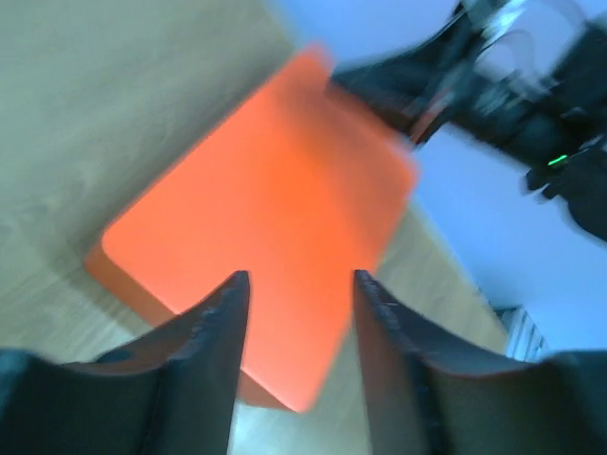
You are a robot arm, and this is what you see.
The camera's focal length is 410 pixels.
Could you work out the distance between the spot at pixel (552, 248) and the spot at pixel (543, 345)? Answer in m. 0.21
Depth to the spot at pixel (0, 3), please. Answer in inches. 13
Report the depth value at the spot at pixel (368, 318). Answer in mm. 111
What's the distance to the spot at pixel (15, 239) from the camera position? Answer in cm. 29
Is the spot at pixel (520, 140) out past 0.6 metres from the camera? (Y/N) N
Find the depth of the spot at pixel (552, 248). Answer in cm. 59
